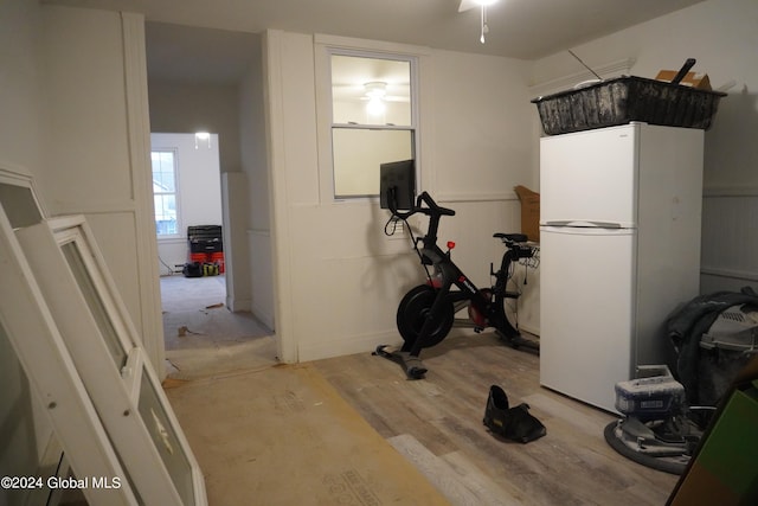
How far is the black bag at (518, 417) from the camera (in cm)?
245.9
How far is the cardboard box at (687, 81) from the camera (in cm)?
286.2
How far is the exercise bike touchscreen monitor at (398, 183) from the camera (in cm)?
358.0
